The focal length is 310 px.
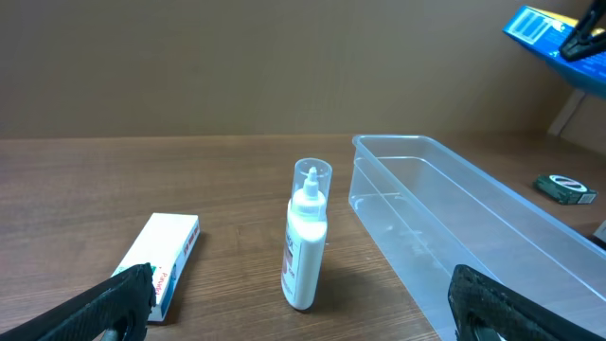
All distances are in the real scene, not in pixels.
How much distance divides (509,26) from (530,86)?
2.223 feet

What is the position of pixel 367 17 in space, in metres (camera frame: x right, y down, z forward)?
(0.123, -0.295, 0.586)

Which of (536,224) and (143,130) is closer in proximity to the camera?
(536,224)

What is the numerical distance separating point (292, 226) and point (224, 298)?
105mm

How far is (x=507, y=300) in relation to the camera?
0.070 metres

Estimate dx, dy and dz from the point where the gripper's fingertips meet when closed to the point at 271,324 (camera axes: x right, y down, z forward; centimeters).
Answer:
(-2.8, 10.2, 17.6)

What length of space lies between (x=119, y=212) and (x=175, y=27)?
310 mm

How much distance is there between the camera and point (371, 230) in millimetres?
395

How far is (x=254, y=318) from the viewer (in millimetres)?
273

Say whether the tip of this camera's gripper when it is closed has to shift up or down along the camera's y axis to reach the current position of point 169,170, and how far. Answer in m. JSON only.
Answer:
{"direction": "up", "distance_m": 0.035}

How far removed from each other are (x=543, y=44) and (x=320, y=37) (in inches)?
15.17

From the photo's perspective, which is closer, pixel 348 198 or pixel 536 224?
pixel 536 224

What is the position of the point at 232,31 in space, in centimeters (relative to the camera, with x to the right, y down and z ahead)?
(-12.3, -24.1, 52.7)

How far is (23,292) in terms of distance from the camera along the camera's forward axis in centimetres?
26.8

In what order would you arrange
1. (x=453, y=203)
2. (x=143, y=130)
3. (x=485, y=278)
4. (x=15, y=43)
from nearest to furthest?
(x=485, y=278) < (x=453, y=203) < (x=15, y=43) < (x=143, y=130)

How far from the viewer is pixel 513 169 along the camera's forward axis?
64.6 cm

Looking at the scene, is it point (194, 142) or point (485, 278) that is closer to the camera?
point (485, 278)

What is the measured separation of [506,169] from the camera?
0.640 m

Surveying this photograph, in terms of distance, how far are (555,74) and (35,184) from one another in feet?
3.796

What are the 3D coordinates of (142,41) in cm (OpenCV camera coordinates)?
(-26.1, -21.1, 49.3)

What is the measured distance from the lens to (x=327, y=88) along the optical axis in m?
0.638

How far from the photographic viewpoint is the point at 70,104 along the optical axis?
508 millimetres

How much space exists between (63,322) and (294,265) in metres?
0.208

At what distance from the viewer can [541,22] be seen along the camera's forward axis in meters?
0.273

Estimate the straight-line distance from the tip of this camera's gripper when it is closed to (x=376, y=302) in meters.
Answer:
0.243

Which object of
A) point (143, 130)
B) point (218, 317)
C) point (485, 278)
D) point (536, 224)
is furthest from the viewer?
point (143, 130)

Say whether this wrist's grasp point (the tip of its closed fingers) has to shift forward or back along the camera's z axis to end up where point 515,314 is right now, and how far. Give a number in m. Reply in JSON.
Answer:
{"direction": "back", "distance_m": 0.029}
